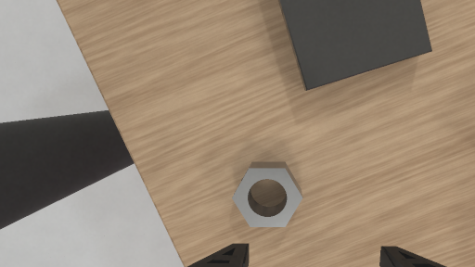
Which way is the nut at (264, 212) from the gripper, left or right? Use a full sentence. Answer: Relative to the gripper, the nut at (264, 212) is on the left.
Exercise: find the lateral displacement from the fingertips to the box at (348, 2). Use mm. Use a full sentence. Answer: Compared with the fingertips, the box at (348, 2) sits off to the side by 27 millimeters to the right.
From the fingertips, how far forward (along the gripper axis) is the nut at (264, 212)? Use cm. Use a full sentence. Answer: Along where the gripper points, the separation between its tips and the nut at (264, 212) is 11.0 centimeters.
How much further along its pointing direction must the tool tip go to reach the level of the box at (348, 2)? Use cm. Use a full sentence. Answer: In the pointing direction, the distance still to close between the jaws and the box at (348, 2) is 10.3 centimeters.
